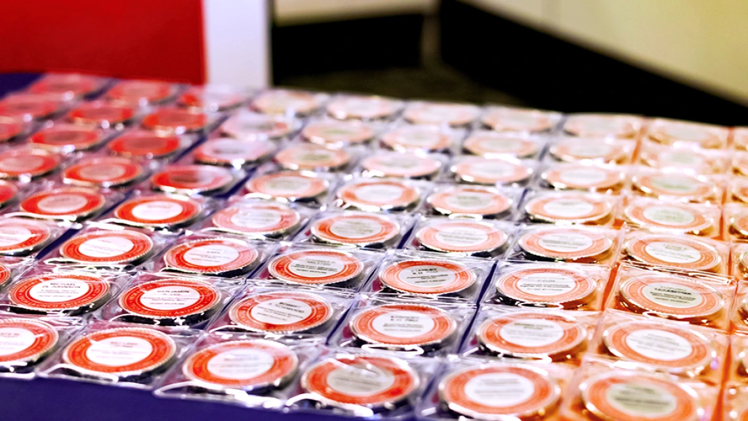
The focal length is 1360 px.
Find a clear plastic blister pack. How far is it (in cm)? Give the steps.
Pixel: (237, 371)
Endpoints: (156, 384), (318, 353)
Size in pixels = √((318 - 156)² + (384 - 353)²) = 165 px
Real size ≈ 6.3 cm
Distance from the camera = focal length × real size / size in pixels = 1360 × 6.3 / 165 = 51.9 cm
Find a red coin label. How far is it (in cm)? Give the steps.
Pixel: (351, 376)
Endpoints: (301, 379), (420, 382)
Size in pixels = √((420 - 301)² + (382 - 379)²) = 119 px
Real size ≈ 4.5 cm
Distance from the camera = focal length × real size / size in pixels = 1360 × 4.5 / 119 = 51.4 cm
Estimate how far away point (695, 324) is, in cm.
55.2
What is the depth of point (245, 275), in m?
0.600
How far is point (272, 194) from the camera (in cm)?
69.0
